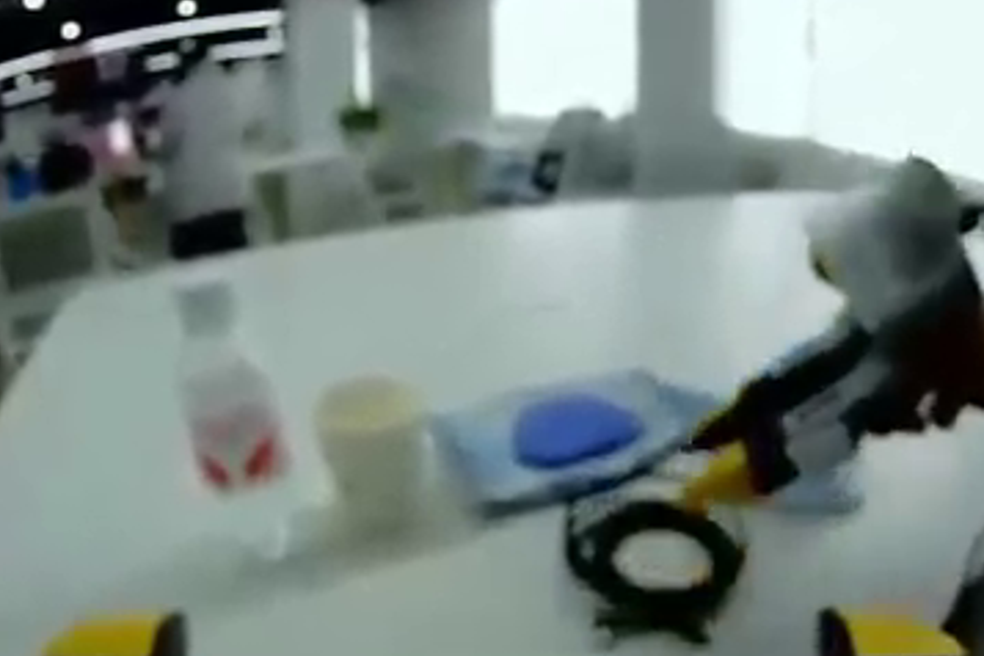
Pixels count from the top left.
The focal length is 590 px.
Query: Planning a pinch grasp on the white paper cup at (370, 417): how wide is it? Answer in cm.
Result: Around 5.8 centimetres
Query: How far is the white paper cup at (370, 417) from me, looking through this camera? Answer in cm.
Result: Around 34.5 centimetres
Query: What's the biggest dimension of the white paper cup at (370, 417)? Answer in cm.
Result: Around 9.8 centimetres
